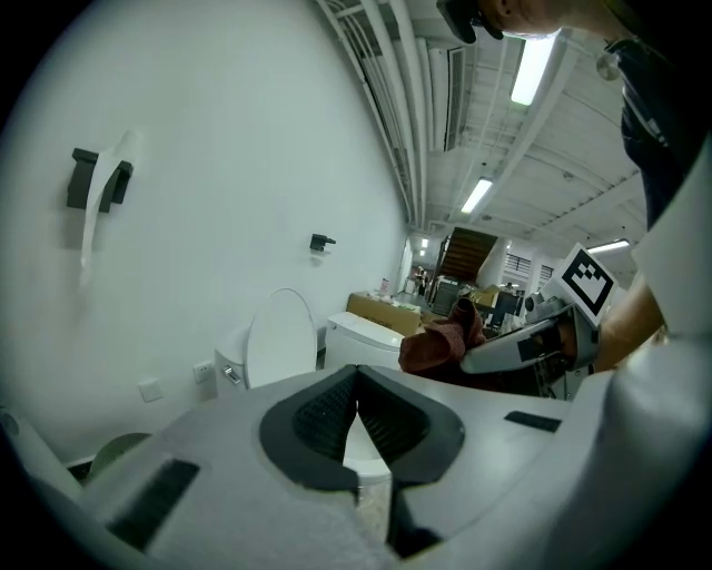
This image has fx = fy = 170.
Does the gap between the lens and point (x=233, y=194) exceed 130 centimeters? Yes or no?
No
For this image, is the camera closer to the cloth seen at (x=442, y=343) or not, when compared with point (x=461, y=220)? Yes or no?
Yes
